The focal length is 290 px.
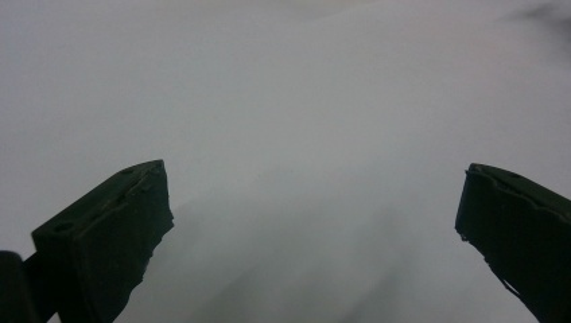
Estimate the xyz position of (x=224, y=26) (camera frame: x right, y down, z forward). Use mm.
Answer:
(-56, -123, 264)

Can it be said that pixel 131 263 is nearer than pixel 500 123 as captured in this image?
Yes

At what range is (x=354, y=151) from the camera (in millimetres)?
178

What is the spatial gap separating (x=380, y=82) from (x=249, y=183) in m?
0.139

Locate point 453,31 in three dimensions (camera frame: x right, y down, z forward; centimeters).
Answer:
(17.4, -13.5, 30.1)

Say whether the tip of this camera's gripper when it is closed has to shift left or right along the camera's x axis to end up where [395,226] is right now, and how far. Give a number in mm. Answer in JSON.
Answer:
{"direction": "right", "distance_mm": 46}

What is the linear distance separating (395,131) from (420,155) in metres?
0.023

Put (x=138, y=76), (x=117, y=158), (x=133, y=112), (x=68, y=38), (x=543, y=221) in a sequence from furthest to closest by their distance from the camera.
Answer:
(x=68, y=38)
(x=138, y=76)
(x=133, y=112)
(x=117, y=158)
(x=543, y=221)

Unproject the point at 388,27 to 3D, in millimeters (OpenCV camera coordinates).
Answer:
(103, -135, 292)

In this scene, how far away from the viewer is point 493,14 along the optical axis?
13.37 inches

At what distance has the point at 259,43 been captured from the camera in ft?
0.821

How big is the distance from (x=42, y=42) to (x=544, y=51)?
44.9cm

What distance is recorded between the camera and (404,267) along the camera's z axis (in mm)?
134

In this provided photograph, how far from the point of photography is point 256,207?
14.7 centimetres

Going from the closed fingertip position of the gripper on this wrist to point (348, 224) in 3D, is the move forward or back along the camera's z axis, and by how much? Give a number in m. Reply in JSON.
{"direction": "forward", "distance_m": 0.032}

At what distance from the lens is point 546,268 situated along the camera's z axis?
6.3cm

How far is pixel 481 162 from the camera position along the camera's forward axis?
181mm

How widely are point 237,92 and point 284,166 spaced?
72mm

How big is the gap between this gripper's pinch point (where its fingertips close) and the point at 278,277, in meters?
0.046

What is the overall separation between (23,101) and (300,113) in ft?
0.571

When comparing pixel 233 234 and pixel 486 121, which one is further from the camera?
pixel 486 121

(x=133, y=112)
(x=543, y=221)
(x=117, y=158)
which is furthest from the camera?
(x=133, y=112)

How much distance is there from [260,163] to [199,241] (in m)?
0.054

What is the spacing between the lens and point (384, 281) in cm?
12.9

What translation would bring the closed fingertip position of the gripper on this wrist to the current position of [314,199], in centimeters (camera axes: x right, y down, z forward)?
(0.5, 1.2, 3.9)

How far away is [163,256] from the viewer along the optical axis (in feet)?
0.418
